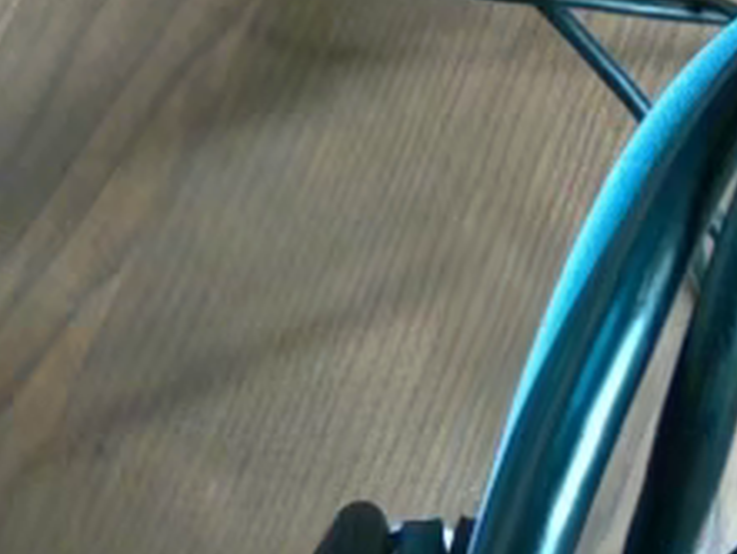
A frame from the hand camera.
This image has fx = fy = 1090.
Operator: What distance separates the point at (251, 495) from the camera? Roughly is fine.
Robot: 0.32m
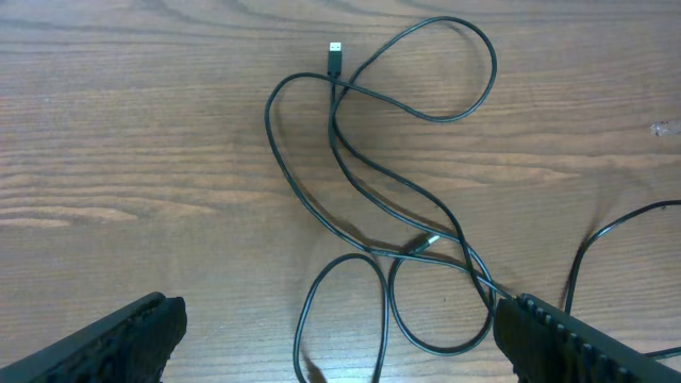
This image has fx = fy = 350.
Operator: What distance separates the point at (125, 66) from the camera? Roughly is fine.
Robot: 0.37m
